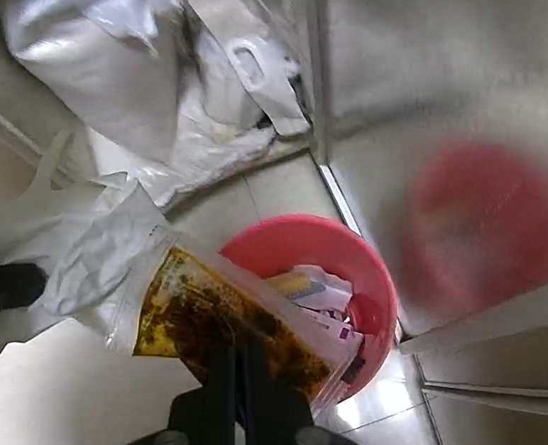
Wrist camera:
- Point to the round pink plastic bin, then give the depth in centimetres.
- 375,283, 49.9 centimetres
